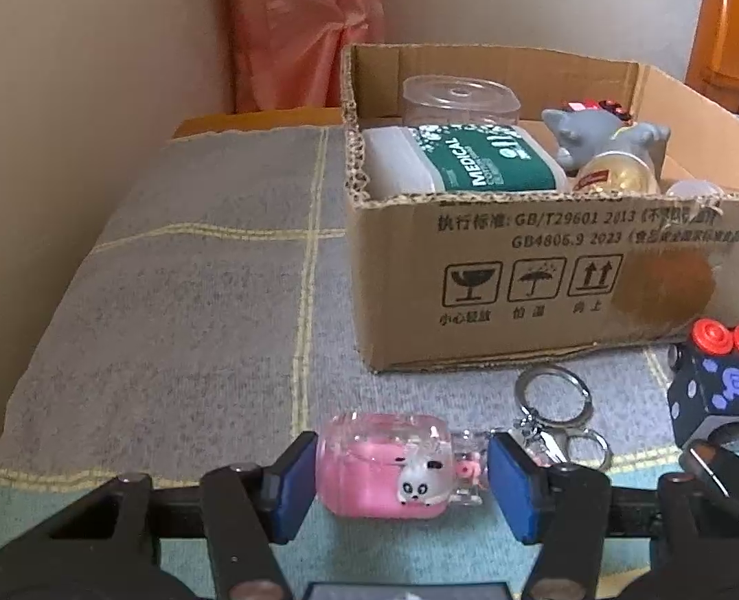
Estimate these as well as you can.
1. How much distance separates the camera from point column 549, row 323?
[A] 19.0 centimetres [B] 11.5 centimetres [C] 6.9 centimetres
A
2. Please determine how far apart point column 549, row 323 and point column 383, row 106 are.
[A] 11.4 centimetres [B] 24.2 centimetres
B
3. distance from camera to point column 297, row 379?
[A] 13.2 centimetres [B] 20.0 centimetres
B
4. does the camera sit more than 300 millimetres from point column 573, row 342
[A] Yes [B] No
B
